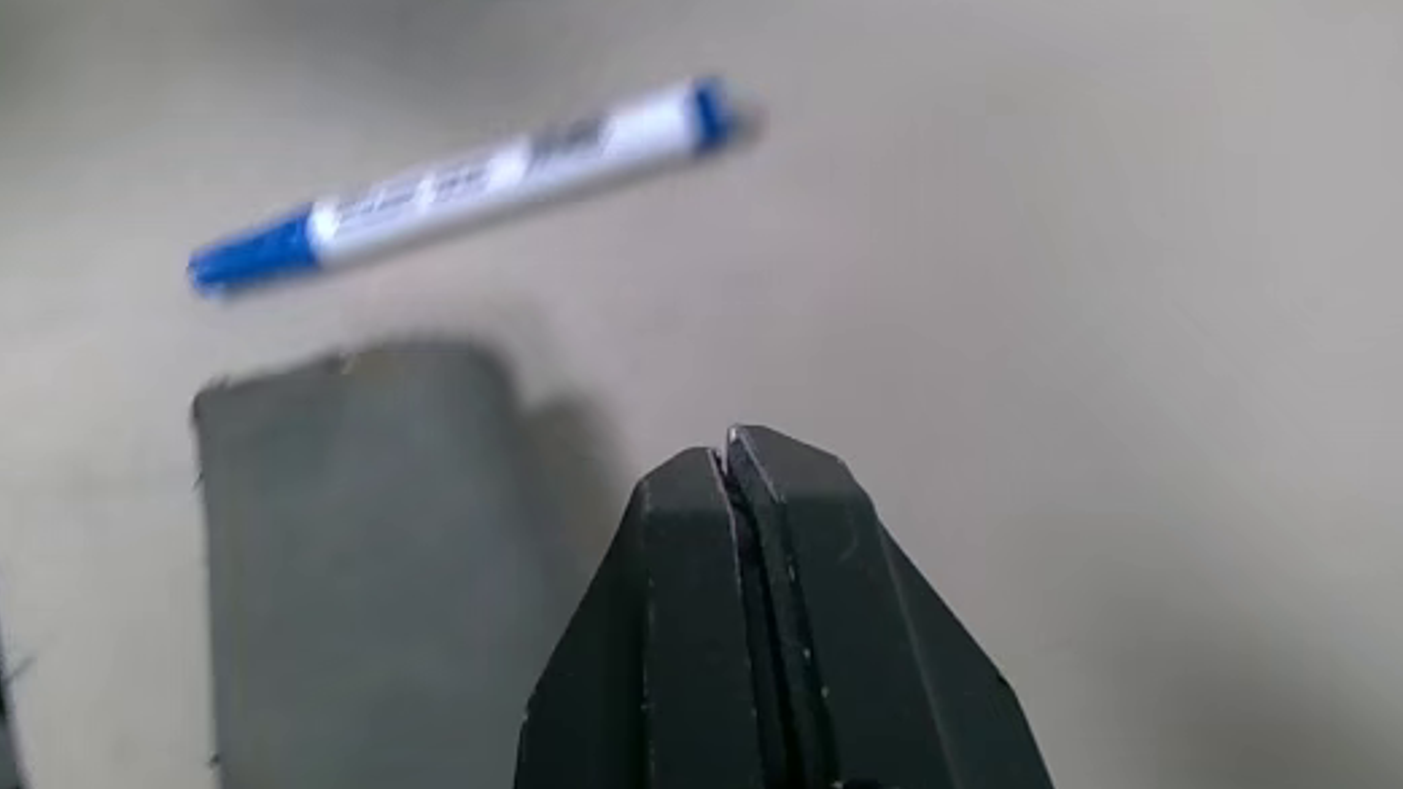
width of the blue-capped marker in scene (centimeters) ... 1.4
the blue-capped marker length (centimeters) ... 12.5
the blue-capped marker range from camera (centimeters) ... 22.3
